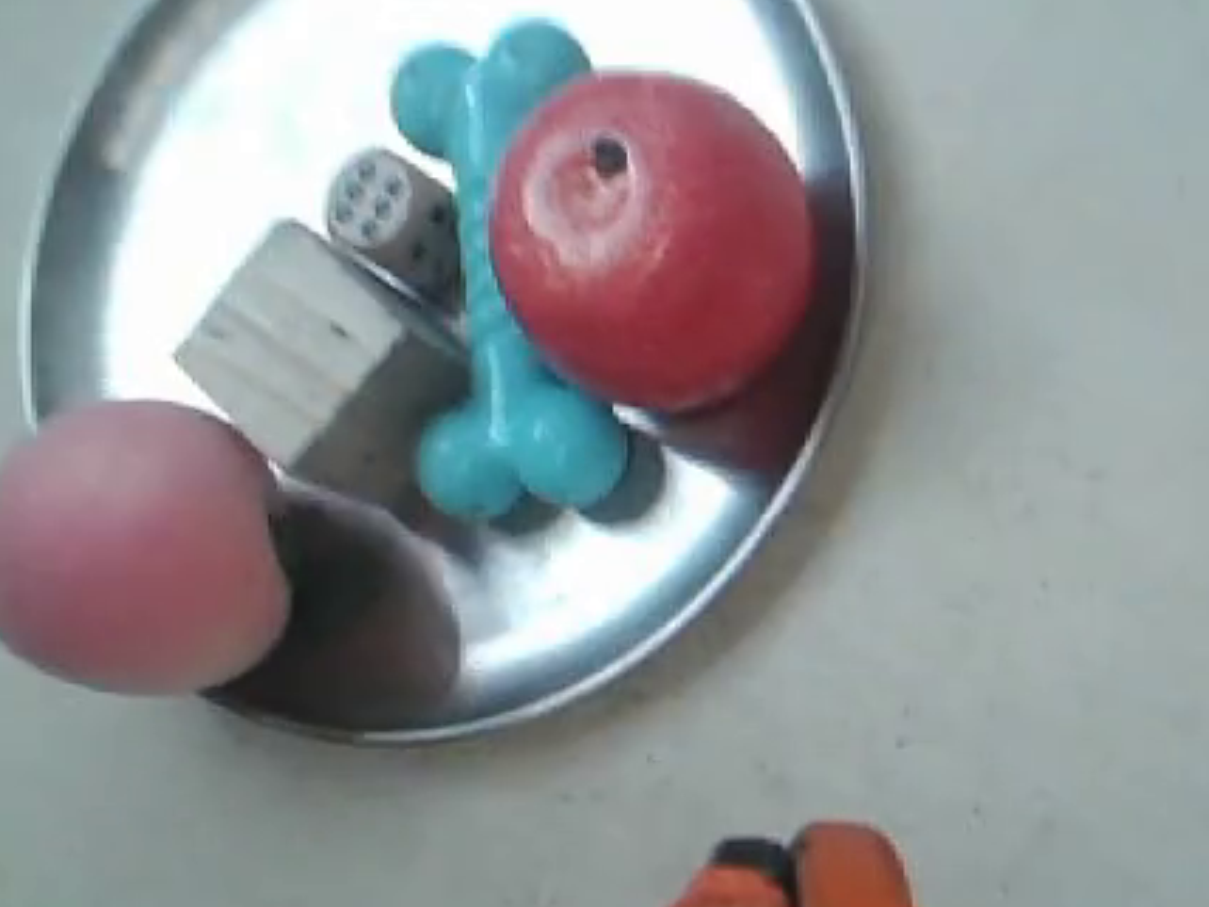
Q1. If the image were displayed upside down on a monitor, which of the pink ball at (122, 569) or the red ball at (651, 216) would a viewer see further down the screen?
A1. The red ball

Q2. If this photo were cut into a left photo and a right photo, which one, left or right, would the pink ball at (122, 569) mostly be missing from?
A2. Right

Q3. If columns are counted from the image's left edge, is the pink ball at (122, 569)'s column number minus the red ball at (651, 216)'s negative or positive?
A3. Negative

